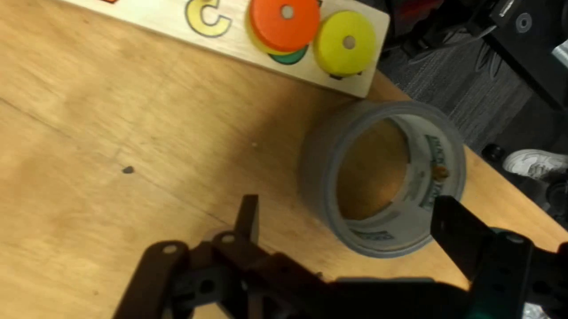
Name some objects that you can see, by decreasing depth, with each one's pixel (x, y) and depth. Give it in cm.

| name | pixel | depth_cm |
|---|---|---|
| white shoe | [535, 164] | 119.7 |
| gray duct tape roll | [436, 166] | 20.8 |
| yellow round disc | [345, 44] | 18.9 |
| wooden number puzzle board | [218, 25] | 18.0 |
| yellow round disc | [255, 40] | 18.0 |
| orange round disc | [282, 25] | 16.8 |

